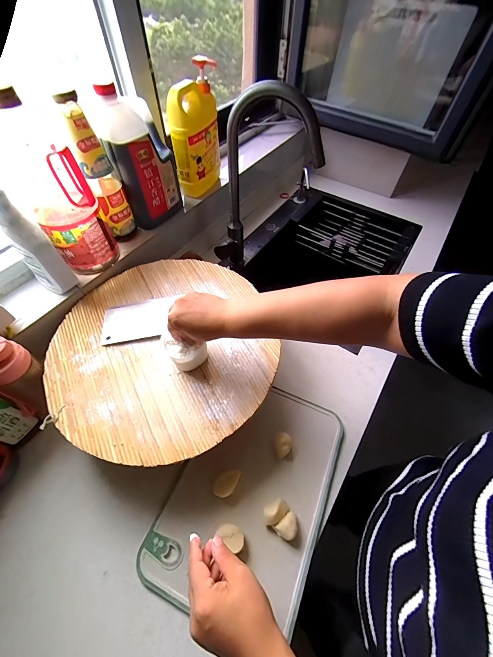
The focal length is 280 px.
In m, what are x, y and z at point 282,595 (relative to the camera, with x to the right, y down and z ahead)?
(0.054, 0.405, 0.421)

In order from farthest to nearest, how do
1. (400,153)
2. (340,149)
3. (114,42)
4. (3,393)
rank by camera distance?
(340,149)
(400,153)
(114,42)
(3,393)

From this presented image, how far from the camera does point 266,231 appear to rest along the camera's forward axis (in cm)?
99.4

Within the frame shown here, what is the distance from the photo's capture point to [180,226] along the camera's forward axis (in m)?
0.816

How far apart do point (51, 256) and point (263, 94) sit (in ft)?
1.599

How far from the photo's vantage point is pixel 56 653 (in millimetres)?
398

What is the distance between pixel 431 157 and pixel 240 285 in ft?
2.536

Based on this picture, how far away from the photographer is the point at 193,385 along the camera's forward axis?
487 millimetres

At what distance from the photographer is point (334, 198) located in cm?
112.3

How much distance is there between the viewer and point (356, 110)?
0.886 metres

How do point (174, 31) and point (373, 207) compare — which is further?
point (174, 31)

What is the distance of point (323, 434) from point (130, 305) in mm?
484

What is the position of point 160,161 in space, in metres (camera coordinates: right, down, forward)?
(-0.196, -0.380, 0.630)

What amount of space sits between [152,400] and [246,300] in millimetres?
241

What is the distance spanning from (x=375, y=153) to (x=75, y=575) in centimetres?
142.2

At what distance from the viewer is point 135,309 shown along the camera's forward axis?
23.01 inches

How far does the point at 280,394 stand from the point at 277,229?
2.136ft

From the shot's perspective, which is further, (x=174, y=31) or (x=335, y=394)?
(x=174, y=31)

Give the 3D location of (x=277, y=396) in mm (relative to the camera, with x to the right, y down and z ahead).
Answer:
(67, 146, 600)

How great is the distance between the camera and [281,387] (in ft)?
2.004

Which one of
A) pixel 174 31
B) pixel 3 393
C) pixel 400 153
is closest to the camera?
pixel 3 393

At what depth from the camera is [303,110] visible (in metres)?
0.511

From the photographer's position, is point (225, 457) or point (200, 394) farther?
point (225, 457)
